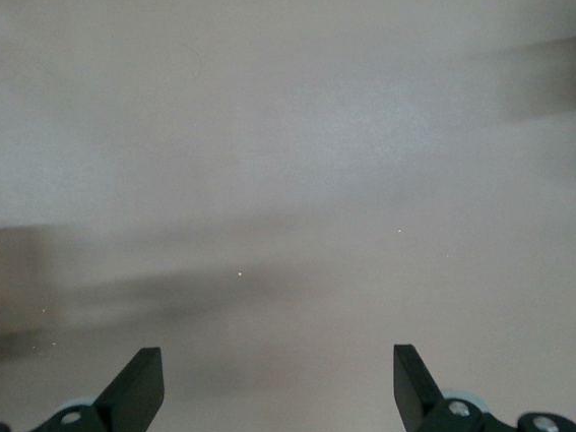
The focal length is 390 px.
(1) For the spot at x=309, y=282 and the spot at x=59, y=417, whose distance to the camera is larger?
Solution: spot at x=309, y=282
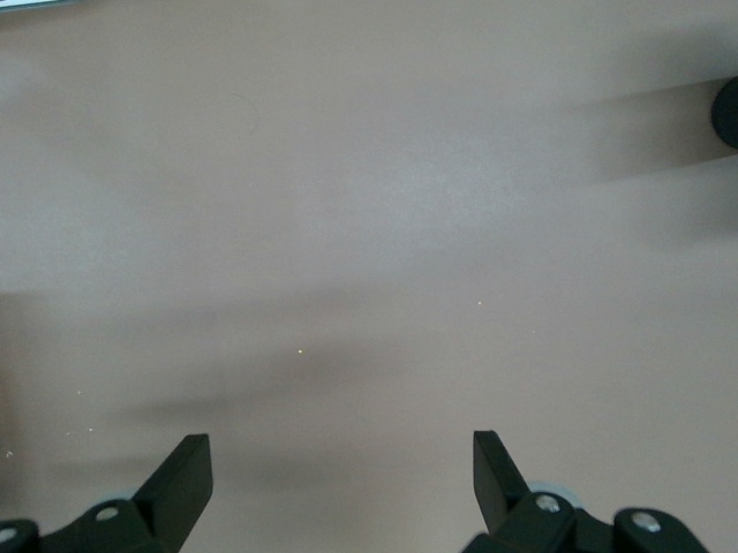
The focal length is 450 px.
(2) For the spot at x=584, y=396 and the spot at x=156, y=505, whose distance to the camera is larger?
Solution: spot at x=584, y=396
